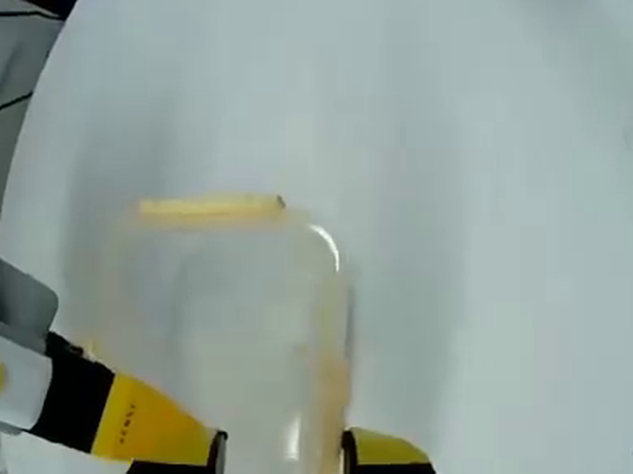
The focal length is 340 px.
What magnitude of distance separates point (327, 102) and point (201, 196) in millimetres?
101

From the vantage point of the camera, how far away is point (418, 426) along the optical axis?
171mm

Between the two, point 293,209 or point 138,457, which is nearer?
point 138,457

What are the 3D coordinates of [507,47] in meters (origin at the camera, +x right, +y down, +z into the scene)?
(0.153, -0.153, 0.210)

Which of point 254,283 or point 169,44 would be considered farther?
point 169,44

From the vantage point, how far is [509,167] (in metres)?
0.193

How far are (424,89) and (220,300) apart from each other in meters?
0.189

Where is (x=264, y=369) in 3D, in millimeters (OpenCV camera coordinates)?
(-29, 76, 185)

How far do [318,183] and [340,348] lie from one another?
96mm

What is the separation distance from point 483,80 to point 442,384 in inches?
7.98

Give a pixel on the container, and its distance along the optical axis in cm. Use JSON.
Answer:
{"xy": [229, 358], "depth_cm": 18.8}

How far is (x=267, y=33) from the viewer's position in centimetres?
22.8

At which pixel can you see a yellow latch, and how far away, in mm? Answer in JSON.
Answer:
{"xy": [212, 209], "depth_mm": 201}

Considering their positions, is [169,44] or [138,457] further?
[169,44]

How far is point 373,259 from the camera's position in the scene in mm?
191

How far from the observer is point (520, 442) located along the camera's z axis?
6.32 inches

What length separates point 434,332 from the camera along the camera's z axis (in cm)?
18.0

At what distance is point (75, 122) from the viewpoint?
0.236 m

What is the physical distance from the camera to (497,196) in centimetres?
19.0
